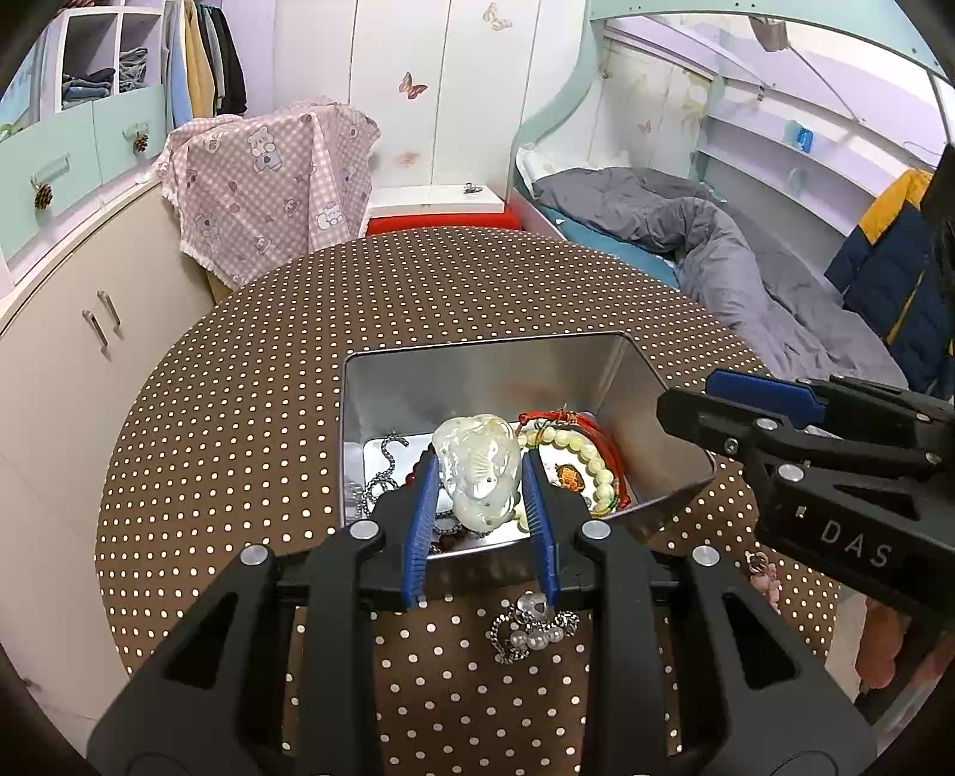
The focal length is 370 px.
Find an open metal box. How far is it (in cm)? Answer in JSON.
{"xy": [489, 347], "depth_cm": 16.8}
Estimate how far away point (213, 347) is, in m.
0.241
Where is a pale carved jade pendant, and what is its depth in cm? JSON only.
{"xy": [477, 468], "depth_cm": 11.7}
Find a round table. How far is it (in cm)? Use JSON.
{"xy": [477, 280], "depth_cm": 33.3}
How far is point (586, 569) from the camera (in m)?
0.068
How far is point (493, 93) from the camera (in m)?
1.305
